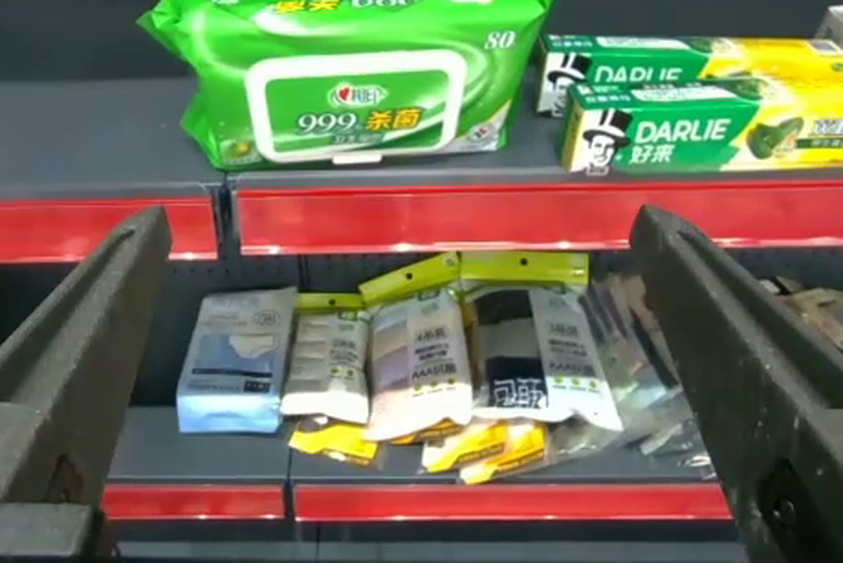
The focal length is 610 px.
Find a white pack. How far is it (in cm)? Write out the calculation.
Location: (327, 358)
Endpoints: (290, 358), (365, 358)
Span in the image = 365 - 290 = 75 px
Physical span: about 9.0 cm
Depth = focal length * physical span / span in the image = 610 * 9.0 / 75 = 73.2 cm
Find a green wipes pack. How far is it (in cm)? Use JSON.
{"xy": [360, 63], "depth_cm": 29.5}
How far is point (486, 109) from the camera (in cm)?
33.2
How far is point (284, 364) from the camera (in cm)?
72.0
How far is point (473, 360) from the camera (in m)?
0.67
